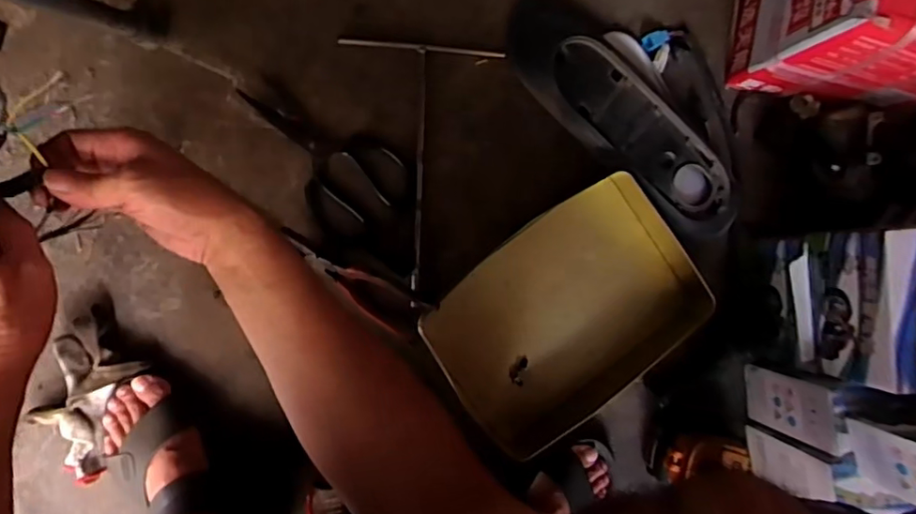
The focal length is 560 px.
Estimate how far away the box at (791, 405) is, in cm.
65.5
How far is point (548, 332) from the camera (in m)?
0.62
